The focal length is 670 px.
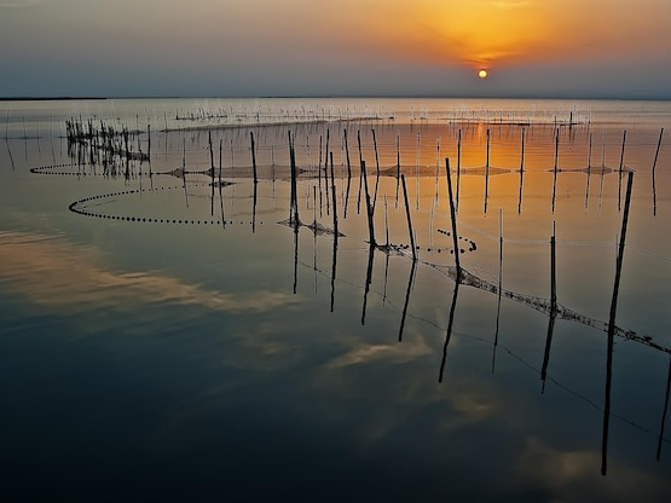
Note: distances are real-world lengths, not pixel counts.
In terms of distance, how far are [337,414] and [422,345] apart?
6.32 feet

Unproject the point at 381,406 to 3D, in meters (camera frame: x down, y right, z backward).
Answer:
(1.35, 0.40, -5.87)

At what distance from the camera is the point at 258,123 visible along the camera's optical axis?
5487cm

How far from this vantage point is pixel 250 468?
16.3 feet

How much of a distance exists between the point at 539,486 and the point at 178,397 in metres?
3.12

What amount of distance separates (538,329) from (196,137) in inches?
1440

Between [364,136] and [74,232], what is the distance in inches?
1209

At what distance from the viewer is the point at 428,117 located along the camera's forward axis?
7538cm

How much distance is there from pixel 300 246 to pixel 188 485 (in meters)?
7.48

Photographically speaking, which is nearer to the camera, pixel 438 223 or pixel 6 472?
pixel 6 472

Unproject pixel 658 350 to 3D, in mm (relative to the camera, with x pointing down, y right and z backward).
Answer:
(1031, 3378, -7095)

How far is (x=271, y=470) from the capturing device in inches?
195

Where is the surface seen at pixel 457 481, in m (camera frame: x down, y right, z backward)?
(1.65, 0.88, -4.85)

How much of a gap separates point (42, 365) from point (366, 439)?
338 cm

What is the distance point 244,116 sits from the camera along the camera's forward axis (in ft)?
225

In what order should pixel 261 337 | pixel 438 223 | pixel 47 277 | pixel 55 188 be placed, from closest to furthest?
1. pixel 261 337
2. pixel 47 277
3. pixel 438 223
4. pixel 55 188

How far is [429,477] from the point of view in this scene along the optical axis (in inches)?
192

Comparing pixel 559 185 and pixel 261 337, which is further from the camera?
pixel 559 185

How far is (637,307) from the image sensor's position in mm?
8624

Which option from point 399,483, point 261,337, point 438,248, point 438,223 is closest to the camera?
point 399,483

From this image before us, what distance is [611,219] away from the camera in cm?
1523

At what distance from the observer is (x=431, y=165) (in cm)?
2612

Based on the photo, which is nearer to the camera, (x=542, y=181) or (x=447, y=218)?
(x=447, y=218)
